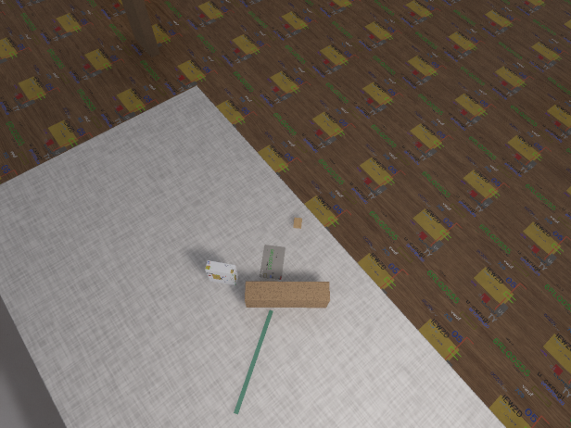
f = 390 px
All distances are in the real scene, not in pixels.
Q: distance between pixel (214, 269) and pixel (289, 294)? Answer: 17.5 cm
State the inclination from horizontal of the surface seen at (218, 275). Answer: 89°
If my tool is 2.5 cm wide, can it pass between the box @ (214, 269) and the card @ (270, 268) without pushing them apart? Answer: Yes
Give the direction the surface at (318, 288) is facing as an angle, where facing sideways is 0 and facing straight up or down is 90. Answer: 90°
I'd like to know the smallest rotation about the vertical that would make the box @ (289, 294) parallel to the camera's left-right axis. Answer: 0°
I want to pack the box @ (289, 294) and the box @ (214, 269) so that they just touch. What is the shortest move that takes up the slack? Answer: 2.8 cm
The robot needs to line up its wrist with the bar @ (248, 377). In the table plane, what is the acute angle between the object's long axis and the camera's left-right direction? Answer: 72°
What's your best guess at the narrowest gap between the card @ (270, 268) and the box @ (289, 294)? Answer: 2.6 cm
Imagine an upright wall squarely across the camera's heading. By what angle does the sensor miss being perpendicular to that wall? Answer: 27°
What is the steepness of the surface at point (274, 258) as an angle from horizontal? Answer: 0°
